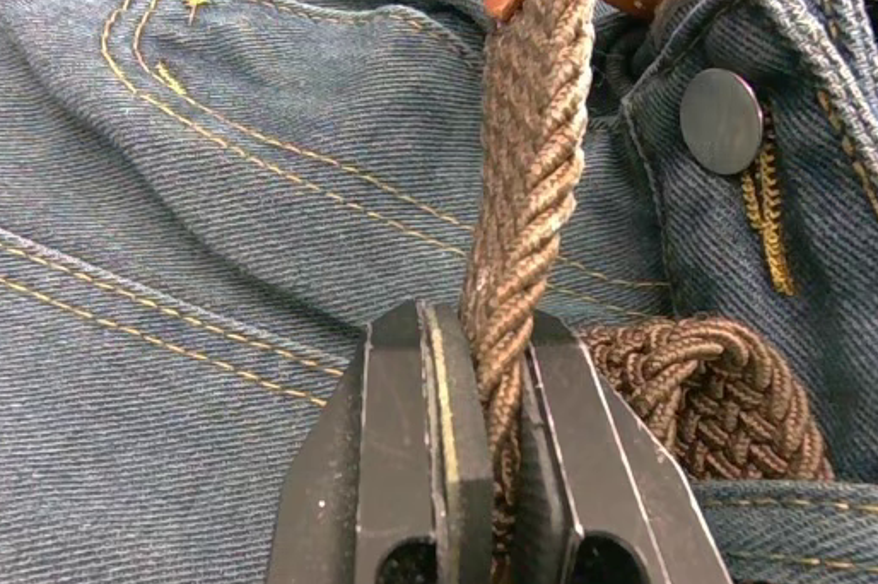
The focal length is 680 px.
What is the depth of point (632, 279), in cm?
12.0
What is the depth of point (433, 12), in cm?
13.2
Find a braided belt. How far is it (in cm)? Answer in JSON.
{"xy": [537, 159], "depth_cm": 7.2}
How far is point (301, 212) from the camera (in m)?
0.108
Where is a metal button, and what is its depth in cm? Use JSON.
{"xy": [725, 123], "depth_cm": 10.5}
